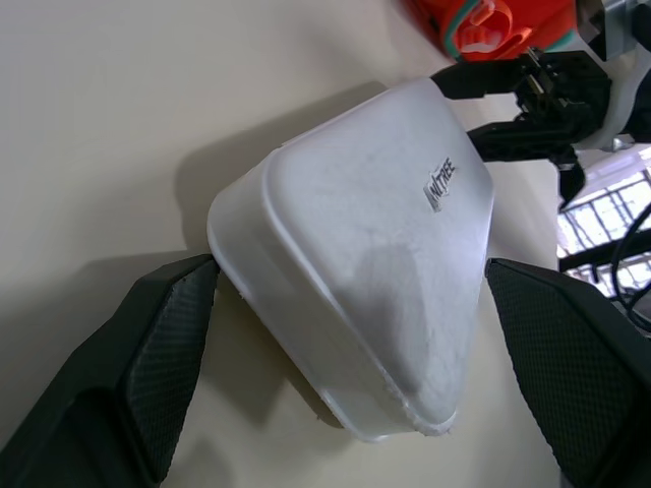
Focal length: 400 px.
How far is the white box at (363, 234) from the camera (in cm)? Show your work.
Real span ~ 7.8 cm
Endpoints: (304, 134), (459, 397)
Span in the image = sqrt((459 - 304)**2 + (397 - 134)**2) = 305 px
Distance from the camera = focal length * real span / span in the image = 400 * 7.8 / 305 = 10.2 cm
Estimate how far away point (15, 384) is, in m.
0.069
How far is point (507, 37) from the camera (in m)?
0.337
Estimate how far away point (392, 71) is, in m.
0.250
